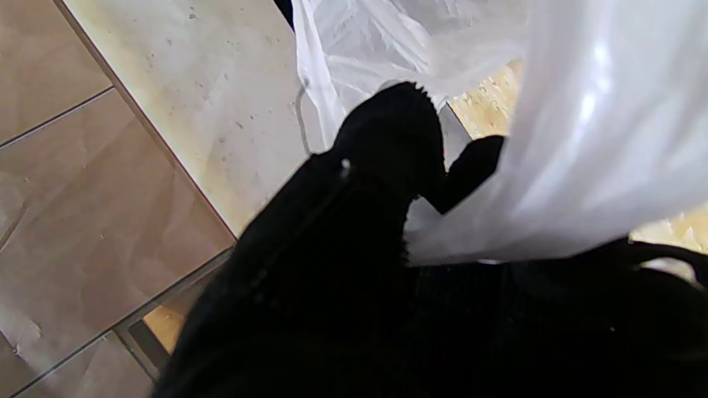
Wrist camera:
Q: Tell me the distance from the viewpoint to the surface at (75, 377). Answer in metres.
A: 0.479 m
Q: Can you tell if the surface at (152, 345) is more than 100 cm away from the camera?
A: no
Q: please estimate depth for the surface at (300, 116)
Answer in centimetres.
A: 56.0 cm
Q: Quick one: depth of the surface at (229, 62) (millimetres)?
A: 561 mm
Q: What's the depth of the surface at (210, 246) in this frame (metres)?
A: 0.522 m
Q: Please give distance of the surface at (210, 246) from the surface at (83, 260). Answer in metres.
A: 0.129 m
